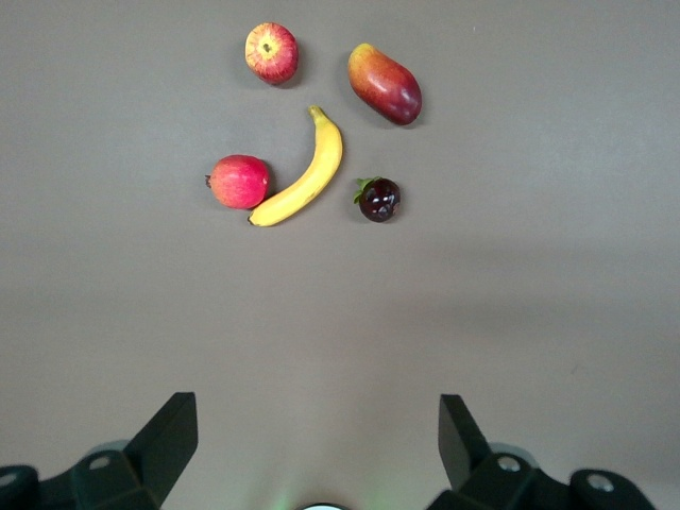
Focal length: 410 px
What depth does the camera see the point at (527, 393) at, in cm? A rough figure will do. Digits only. 65
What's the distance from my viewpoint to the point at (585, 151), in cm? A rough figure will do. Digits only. 58
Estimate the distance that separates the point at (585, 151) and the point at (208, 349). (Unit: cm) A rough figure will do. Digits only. 64
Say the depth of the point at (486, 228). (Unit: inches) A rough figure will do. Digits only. 24
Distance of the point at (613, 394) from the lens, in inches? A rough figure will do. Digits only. 25
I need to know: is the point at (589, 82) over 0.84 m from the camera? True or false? False
